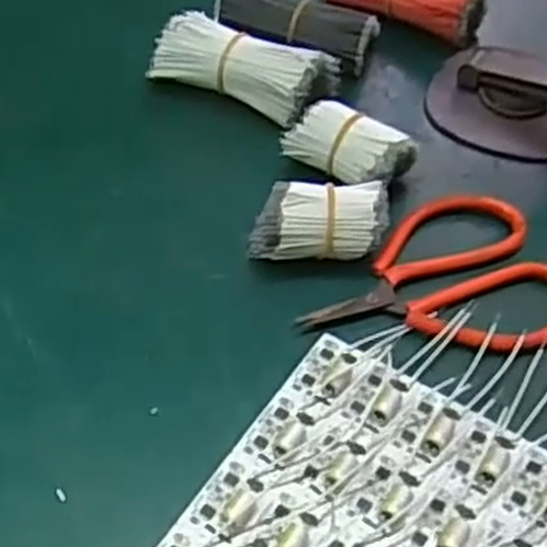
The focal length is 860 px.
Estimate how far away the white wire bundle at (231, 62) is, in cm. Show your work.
Edge pixels: (158, 34), (335, 94)
Actual size ≈ 9.7 cm
Apparent size = √((335 − 158)² + (94 − 34)²) = 187 px
Distance from the camera = focal length × actual size / apparent size = 860 × 9.7 / 187 = 44.6 cm
